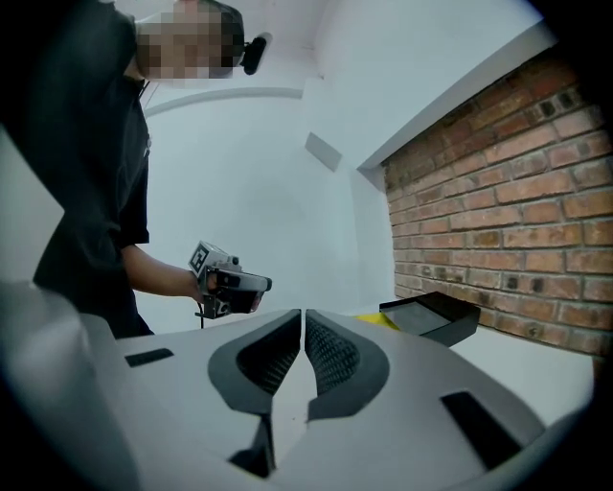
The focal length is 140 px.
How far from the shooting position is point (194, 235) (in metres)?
0.705

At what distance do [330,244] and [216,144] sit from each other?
38.61 inches

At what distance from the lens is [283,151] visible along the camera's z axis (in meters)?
0.820

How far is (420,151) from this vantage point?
1.504 feet

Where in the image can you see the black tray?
(433, 316)

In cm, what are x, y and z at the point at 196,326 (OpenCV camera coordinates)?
(-63.3, 48.6, 65.4)

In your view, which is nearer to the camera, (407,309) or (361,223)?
(407,309)

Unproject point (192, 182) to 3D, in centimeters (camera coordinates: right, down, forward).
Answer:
(-68.5, -36.8, 71.1)

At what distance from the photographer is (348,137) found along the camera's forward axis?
0.708 meters

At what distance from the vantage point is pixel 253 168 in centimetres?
78.4

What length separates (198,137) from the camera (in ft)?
2.378

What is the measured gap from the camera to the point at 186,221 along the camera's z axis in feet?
2.291

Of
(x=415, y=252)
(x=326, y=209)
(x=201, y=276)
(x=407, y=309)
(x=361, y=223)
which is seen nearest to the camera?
(x=201, y=276)

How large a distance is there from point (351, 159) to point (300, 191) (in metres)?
0.340

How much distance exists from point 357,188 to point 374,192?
0.099 metres

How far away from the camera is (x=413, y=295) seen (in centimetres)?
55.9

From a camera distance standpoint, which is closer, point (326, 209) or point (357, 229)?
point (357, 229)

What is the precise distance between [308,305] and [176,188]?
3.532ft
